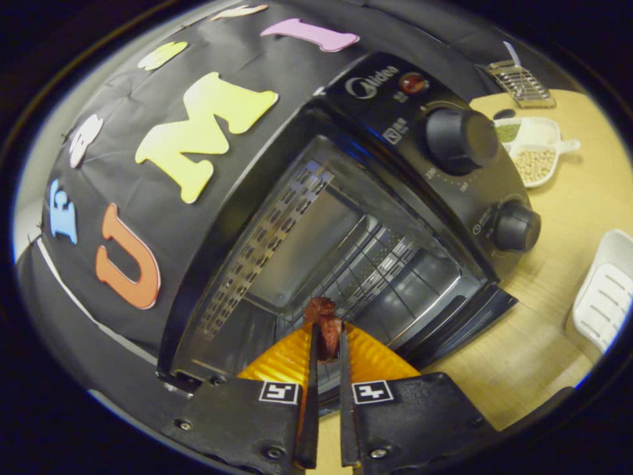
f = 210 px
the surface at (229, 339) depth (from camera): 227 mm
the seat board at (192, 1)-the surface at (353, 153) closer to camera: not found
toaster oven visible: yes
